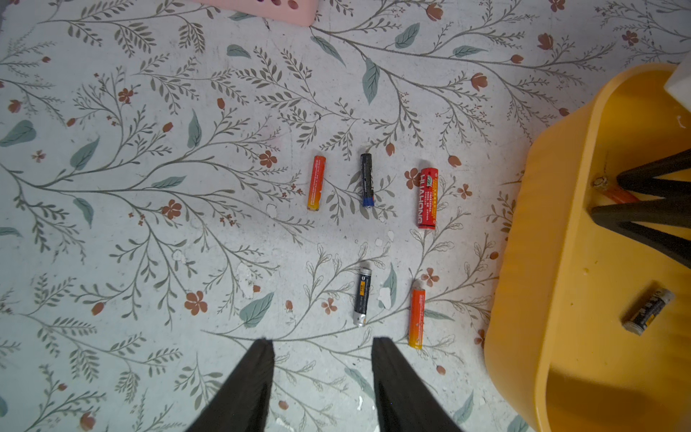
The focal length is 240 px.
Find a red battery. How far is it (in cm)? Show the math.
Location: (430, 173)
Edges: (426, 228), (429, 168)
Span in pixels = √((429 − 426)² + (228 − 168)²) = 60 px
Actual span ≈ 4.8 cm
Distance = focal length × actual span ÷ span in pixels = 240 × 4.8 ÷ 60 = 19.2 cm
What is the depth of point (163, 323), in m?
0.198
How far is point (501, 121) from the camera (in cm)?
21.9
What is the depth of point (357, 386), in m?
0.193
